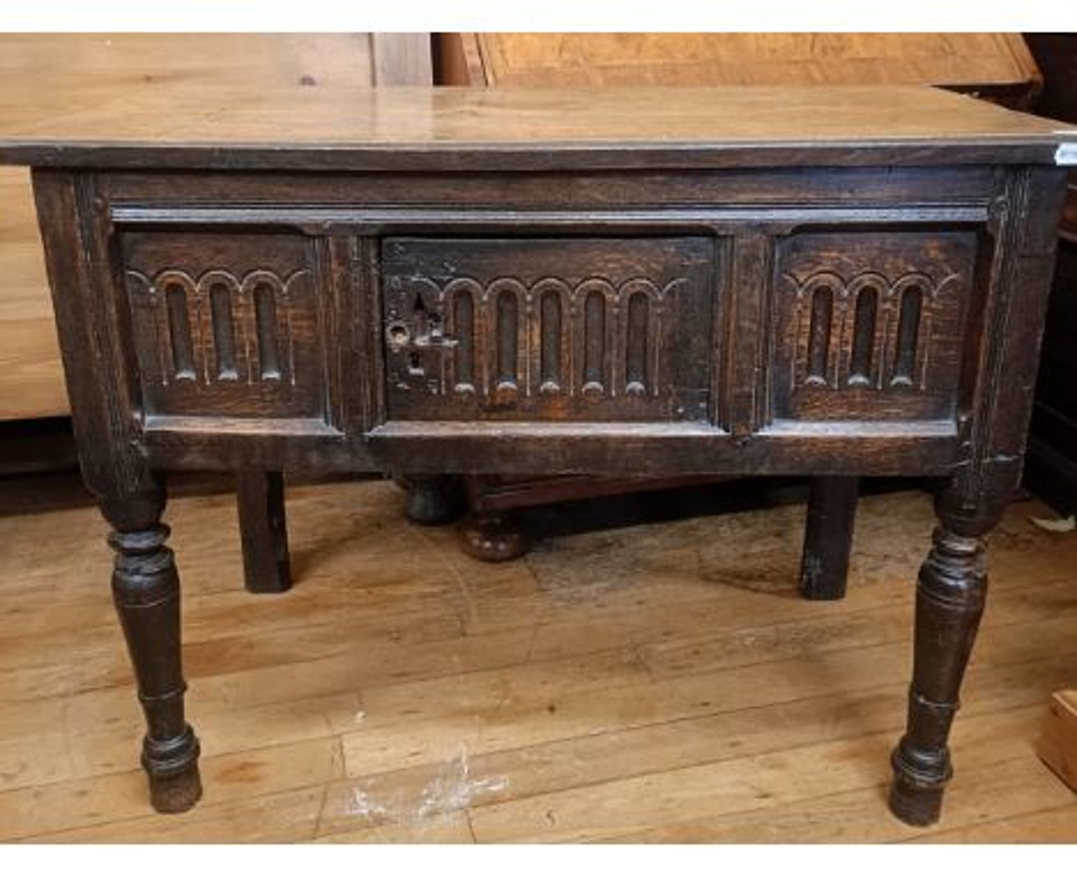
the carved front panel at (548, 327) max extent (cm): 34
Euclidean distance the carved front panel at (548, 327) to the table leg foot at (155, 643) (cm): 58
